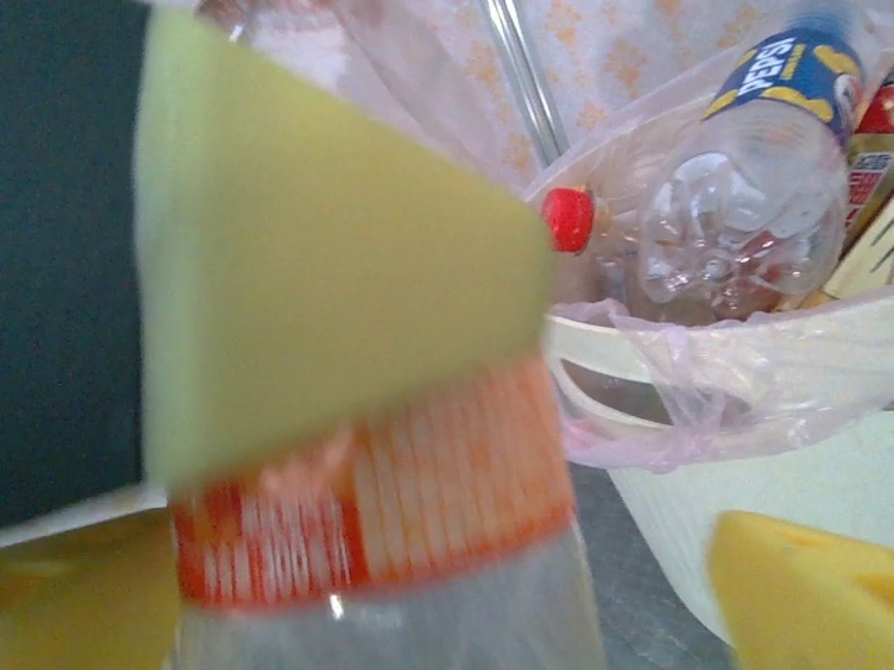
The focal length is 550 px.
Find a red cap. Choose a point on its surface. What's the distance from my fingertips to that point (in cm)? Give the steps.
Where the fingertips would meet: at (454, 535), depth ~ 9.3 cm
Red cap: at (566, 219), depth ~ 25.4 cm
Forward = object depth - fingertip depth = 25.4 - 9.3 = 16.1 cm
Right of the fingertips ~ 5.3 cm
Down from the fingertips ~ -8.7 cm
Straight-line distance = sqrt(forward**2 + right**2 + down**2) = sqrt(16.1**2 + 5.3**2 + (-8.7)**2) = 19.1 cm
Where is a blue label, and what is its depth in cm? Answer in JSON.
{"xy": [789, 70], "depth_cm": 20.6}
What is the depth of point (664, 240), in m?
0.184
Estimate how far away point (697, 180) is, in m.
0.173
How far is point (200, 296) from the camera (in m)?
0.042
